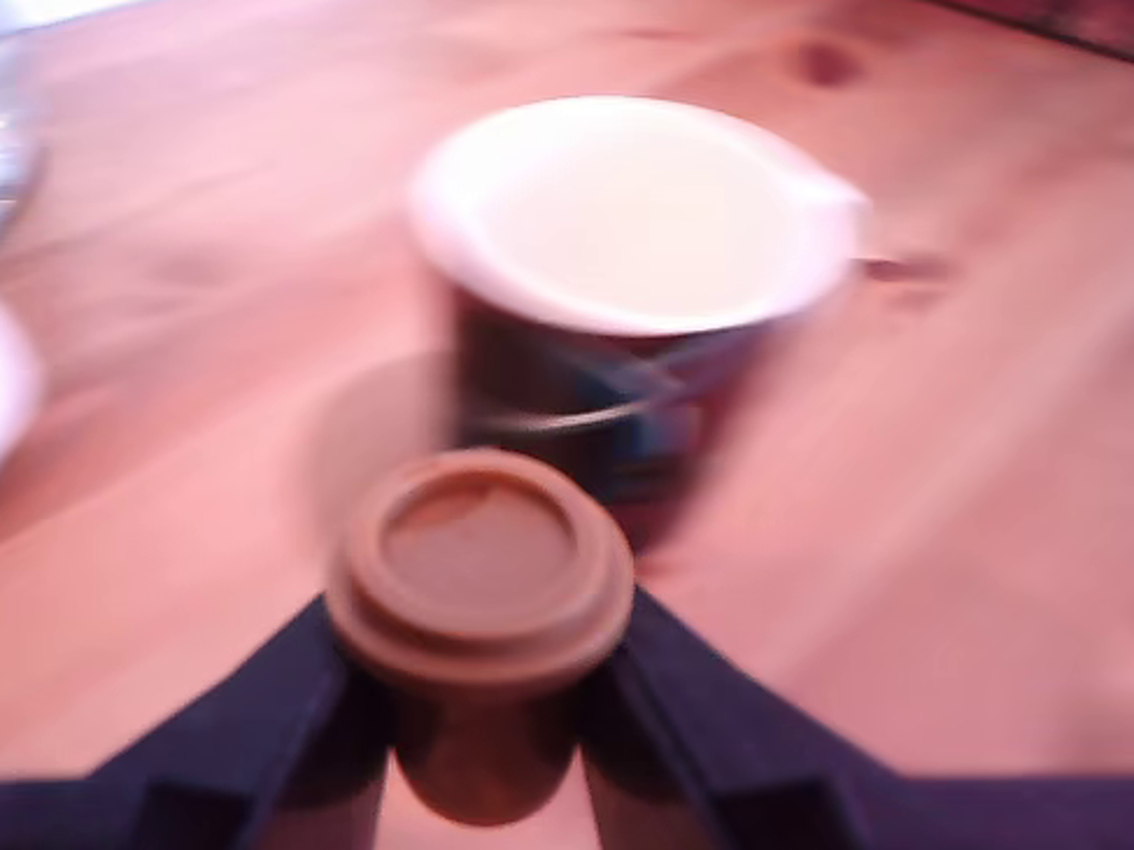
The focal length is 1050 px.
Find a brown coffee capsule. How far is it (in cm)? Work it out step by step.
Location: (480, 590)
Edge pixels: (405, 771), (536, 462)
Size in the image = √((536 - 405)² + (771 - 462)²) = 336 px
Physical size ≈ 3.4 cm
Distance = focal length · physical size / size in the image = 1050 · 3.4 / 336 = 10.6 cm
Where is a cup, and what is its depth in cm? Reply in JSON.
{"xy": [620, 241], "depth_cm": 25.2}
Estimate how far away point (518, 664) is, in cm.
9.3
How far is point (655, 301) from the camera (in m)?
0.259
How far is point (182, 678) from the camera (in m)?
0.213
